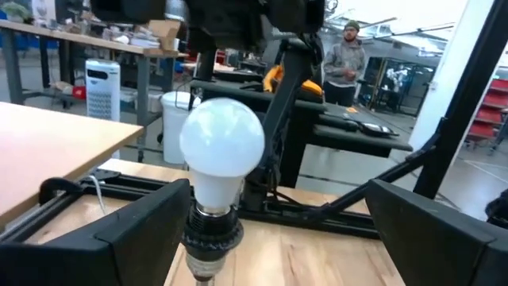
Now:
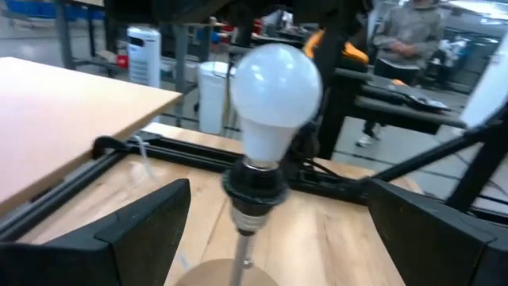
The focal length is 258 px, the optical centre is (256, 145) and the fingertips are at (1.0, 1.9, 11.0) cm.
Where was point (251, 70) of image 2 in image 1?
[198, 123]
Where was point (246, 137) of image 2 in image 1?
[197, 186]
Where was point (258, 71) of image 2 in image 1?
[204, 125]
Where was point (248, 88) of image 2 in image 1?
[195, 141]
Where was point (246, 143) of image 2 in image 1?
[198, 191]
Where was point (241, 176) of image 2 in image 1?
[194, 224]
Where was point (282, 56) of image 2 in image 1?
[227, 109]
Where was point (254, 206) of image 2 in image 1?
[209, 252]
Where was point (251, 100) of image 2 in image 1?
[199, 152]
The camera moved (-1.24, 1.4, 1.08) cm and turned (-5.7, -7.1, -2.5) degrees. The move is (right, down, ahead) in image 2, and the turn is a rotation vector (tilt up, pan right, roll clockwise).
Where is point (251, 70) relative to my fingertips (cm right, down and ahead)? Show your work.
Match in image 1: (198, 123)
Lens distortion: small
Corrected for the turn = (198, 123) rotated by (5.7, 7.1, 2.5) degrees = (232, 96)
Shift in y = 96 - 70 = 26 px
Pixels from centre = 96 - 145 = -49 px
Depth = (focal length * move down - pixels from centre * move ahead) / shift = (258 * 1.4 - (-49) * 1.08) / 26 = (361.2 - (-52.92)) / 26 = 414.12 / 26 = 15.9 cm
Right of the camera = (x - centre x) * depth / focal length = (251 - 256) * 15.9 / 258 = -0.3 cm
Down from the camera = (y - centre y) * depth / focal length = (70 - 145) * 15.9 / 258 = -4.6 cm
Offset = (right, down, depth) - fingertips = (-0.3, -4.6, 15.9) - (1.0, 1.9, 11.0) = (-1.3, -6.5, 4.9) cm
Between the fingers? no
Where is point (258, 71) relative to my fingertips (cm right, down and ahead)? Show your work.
Match in image 1: (204, 125)
Lens distortion: small
Corrected for the turn = (204, 125) rotated by (5.7, 7.1, 2.5) degrees = (238, 98)
Shift in y = 98 - 71 = 27 px
Pixels from centre = 98 - 145 = -47 px
Depth = (focal length * move down - pixels from centre * move ahead) / shift = (258 * 1.4 - (-47) * 1.08) / 27 = (361.2 - (-50.76)) / 27 = 411.96 / 27 = 15.3 cm
Right of the camera = (x - centre x) * depth / focal length = (258 - 256) * 15.3 / 258 = 0.1 cm
Down from the camera = (y - centre y) * depth / focal length = (71 - 145) * 15.3 / 258 = -4.4 cm
Offset = (right, down, depth) - fingertips = (0.1, -4.4, 15.3) - (1.0, 1.9, 11.0) = (-0.9, -6.3, 4.3) cm
Between the fingers? no
